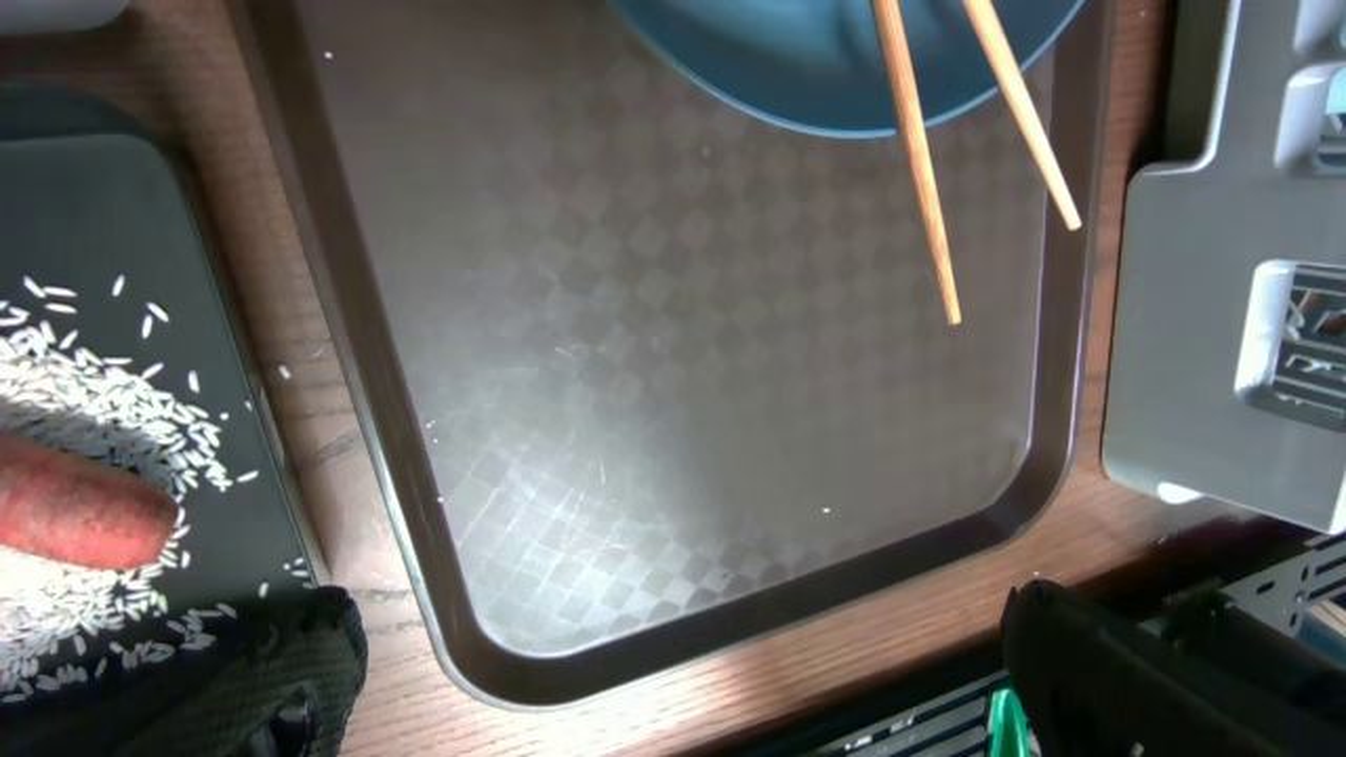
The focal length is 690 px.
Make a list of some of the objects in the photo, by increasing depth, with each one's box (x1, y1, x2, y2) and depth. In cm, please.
red sausage: [0, 433, 177, 570]; 18.2 cm
wooden chopstick: [871, 0, 961, 326]; 19.6 cm
wooden chopstick: [963, 0, 1081, 229]; 20.3 cm
blue plate: [612, 0, 1083, 139]; 23.0 cm
brown serving tray: [236, 0, 1110, 709]; 25.6 cm

